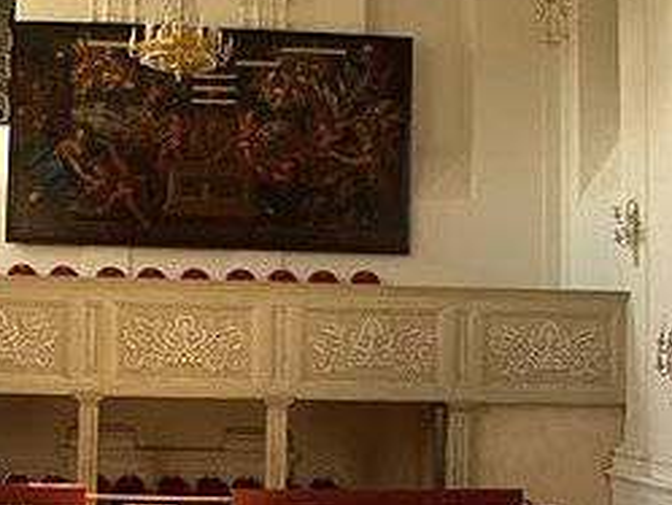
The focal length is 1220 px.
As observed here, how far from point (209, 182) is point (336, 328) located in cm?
269

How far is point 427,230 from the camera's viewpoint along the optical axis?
1385 cm

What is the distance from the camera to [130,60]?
521 inches

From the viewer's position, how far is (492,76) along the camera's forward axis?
1407cm

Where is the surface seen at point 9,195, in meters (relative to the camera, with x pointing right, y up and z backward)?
(-3.53, 0.62, -12.93)

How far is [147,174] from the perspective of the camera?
1319 centimetres

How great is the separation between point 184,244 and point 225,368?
2.34 metres

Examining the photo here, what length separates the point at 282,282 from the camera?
11.6m

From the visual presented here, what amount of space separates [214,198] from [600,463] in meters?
4.84

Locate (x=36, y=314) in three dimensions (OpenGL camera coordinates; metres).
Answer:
(-2.77, -0.57, -11.05)

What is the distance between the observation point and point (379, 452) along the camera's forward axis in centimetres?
1358

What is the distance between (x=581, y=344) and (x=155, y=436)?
464cm

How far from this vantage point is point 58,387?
11.0 metres

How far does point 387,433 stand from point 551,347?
8.31ft

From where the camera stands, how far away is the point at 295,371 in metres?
11.4

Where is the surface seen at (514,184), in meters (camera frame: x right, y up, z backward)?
(1.98, 0.75, -14.01)

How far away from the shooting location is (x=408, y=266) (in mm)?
13699

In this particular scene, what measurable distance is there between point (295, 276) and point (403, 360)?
213 centimetres

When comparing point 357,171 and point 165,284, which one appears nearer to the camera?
point 165,284

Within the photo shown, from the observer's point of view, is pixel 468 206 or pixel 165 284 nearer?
pixel 165 284
